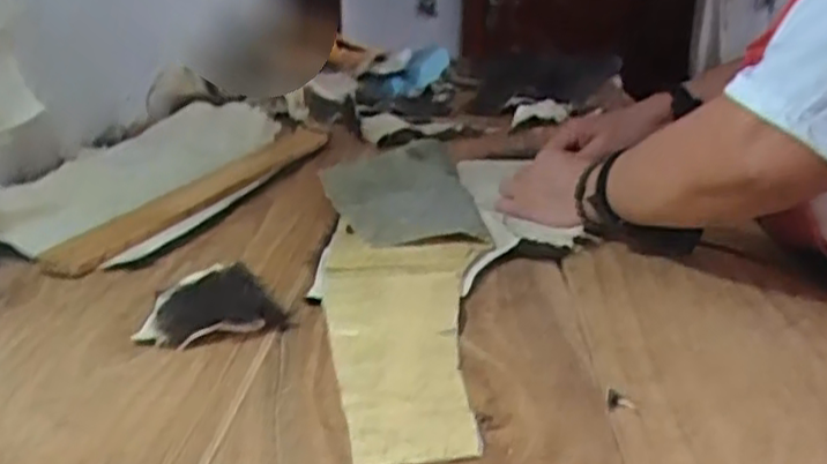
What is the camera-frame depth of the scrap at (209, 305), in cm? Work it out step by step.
Edge pixels: (131, 339), (283, 308)
True span across the line of sight ≈ 11.8 cm
Span in pixels = √((283 - 131)² + (339 - 308)²) = 155 px
Focal length ≈ 810 px
Depth = focal length × true span / span in pixels = 810 × 11.8 / 155 = 61.7 cm
